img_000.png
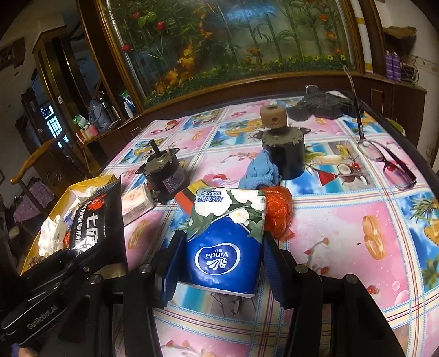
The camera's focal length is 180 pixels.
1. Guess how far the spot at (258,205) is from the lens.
118 mm
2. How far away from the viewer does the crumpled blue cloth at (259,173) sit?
197 mm
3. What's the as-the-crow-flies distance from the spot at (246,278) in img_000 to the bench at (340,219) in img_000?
136 mm
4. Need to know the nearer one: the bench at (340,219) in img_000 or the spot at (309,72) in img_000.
The bench at (340,219) in img_000
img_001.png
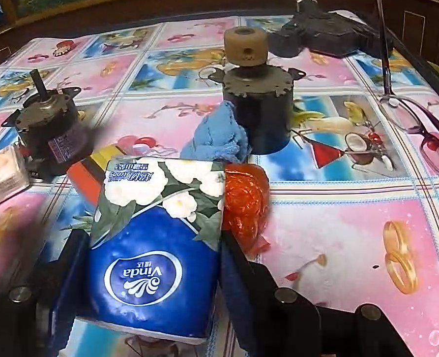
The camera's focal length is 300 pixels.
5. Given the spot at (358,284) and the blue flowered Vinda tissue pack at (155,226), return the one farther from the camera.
The spot at (358,284)
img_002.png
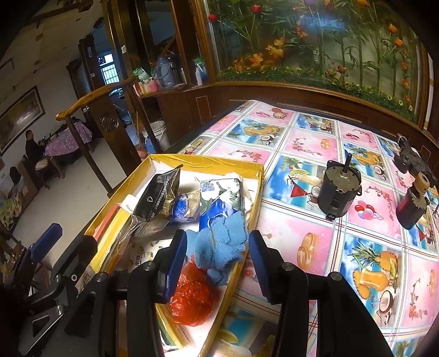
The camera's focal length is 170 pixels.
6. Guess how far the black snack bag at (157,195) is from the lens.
229 mm
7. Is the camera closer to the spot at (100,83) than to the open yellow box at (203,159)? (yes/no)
No
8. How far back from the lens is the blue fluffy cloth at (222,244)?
145 mm
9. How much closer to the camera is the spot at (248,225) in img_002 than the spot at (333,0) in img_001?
846 mm
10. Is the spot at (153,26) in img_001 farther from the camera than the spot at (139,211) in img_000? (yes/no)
Yes
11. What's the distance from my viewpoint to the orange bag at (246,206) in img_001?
173 mm
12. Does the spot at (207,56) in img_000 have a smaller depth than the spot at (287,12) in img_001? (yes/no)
No
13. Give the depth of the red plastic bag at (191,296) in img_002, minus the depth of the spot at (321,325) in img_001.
62 mm
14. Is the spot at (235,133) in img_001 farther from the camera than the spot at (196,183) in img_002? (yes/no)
No
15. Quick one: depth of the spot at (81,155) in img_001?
250 mm
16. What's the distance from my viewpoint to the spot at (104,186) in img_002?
734 mm
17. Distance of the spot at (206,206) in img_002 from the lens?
212 mm
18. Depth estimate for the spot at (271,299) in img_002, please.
63 mm
